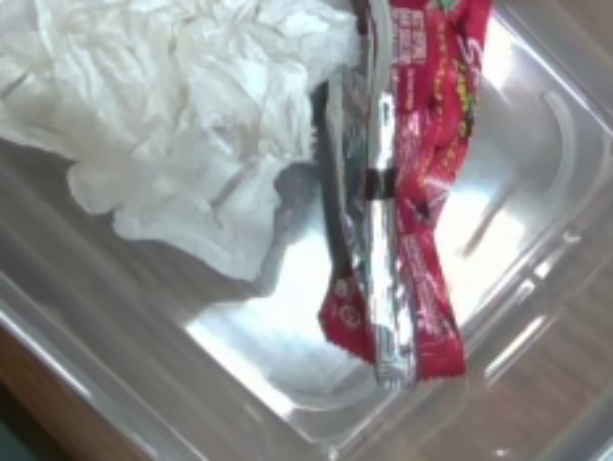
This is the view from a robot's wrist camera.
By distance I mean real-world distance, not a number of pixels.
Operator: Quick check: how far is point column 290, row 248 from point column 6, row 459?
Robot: 0.132 metres
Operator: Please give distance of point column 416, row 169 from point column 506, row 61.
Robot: 0.064 metres
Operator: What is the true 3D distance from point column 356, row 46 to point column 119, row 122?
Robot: 0.080 metres
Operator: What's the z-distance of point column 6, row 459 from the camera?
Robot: 0.309 metres
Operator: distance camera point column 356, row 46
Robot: 0.278 metres
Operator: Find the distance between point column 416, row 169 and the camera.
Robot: 0.287 metres
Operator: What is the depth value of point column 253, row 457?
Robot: 0.319 metres
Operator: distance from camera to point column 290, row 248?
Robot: 0.314 metres
